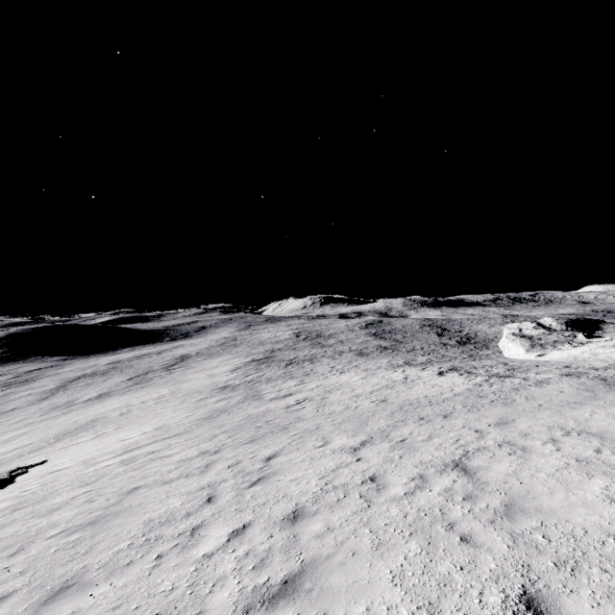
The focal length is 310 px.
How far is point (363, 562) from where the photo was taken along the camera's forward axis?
4719 mm

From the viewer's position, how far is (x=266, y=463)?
31.8 ft

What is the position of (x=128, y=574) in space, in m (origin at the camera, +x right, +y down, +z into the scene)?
(-3.13, 4.65, 5.36)

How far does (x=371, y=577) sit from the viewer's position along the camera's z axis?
441cm

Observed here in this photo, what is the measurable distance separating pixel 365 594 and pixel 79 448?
71.7ft

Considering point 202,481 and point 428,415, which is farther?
point 428,415

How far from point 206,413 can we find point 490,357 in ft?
120

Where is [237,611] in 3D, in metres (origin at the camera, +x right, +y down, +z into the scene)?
(-0.95, 4.15, 4.20)

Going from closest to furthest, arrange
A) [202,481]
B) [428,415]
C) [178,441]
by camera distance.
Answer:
[202,481] → [428,415] → [178,441]

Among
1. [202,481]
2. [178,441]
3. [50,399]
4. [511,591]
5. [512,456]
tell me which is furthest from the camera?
[50,399]

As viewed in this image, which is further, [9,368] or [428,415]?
[9,368]

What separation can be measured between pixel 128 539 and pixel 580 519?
8.47m

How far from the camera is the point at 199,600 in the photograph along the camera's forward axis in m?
4.51

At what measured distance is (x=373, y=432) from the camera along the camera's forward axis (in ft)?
37.1

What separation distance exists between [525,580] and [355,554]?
2.30 metres

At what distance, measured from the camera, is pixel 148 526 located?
6930 millimetres

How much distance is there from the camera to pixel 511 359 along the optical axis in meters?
35.8

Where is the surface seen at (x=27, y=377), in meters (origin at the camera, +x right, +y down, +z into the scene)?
(-58.64, 14.58, 64.38)

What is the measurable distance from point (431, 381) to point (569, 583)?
1892 cm

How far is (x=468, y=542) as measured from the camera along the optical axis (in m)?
4.82

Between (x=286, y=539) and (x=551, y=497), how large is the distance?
4944 mm

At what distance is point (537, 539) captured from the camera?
183 inches

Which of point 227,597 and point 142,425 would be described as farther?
point 142,425
